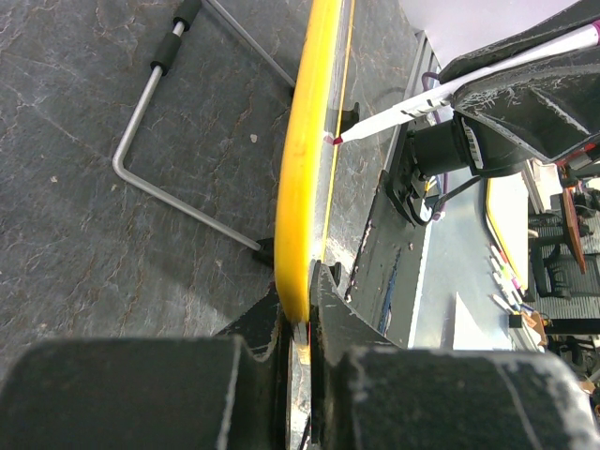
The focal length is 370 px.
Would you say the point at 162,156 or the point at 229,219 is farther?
the point at 229,219

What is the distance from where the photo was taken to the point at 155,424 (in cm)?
2.8

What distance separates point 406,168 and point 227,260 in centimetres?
30.1

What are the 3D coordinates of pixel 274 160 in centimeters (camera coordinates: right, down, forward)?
(-2.4, -5.0, 28.3)

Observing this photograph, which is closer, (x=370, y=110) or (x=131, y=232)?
(x=131, y=232)

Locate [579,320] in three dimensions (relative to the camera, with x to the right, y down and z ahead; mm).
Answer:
(2044, 704, 2713)

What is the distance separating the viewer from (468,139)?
1.367 ft

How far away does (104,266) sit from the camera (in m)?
0.17

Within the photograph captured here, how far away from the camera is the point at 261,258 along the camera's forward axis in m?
0.25

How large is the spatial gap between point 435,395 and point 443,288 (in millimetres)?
512

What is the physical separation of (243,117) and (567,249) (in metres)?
3.20

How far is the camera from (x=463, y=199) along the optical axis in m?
0.65

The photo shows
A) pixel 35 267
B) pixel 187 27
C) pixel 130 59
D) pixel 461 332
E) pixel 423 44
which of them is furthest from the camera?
pixel 423 44

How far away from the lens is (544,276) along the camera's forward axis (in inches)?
111.09

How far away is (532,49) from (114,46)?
213 mm

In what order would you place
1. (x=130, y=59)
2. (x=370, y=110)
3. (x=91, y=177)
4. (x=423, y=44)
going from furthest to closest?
(x=423, y=44)
(x=370, y=110)
(x=130, y=59)
(x=91, y=177)

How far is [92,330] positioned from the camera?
0.17 meters

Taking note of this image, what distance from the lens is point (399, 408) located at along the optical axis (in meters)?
0.03

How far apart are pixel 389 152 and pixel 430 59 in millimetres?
328

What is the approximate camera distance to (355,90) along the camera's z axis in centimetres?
41.0

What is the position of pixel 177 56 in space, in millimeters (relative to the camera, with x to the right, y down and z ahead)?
(-80, -106, 229)

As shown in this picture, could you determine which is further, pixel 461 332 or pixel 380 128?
pixel 461 332

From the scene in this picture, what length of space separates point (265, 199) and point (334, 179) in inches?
3.76
